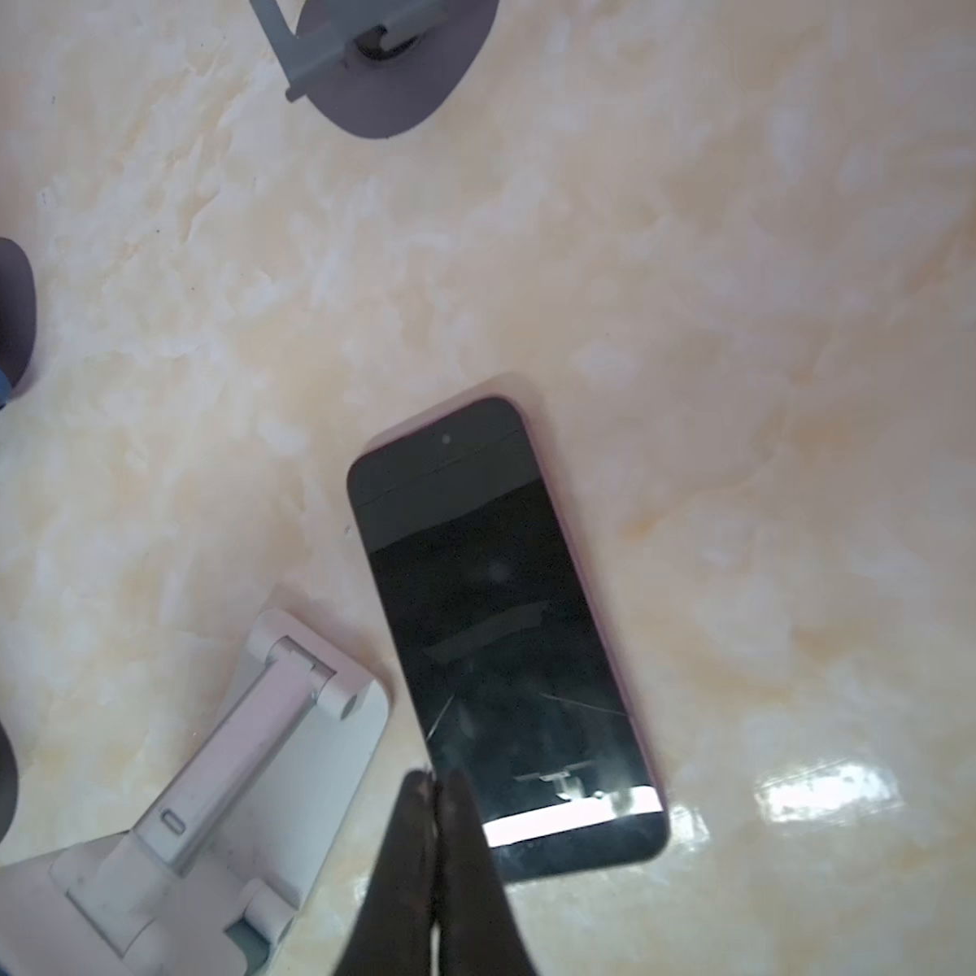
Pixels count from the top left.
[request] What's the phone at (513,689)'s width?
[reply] 7 centimetres
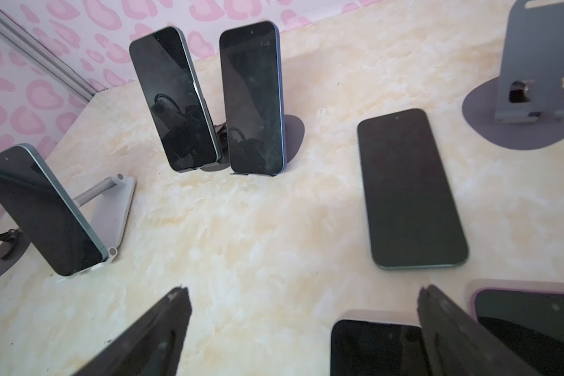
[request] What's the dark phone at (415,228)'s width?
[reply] 7 centimetres
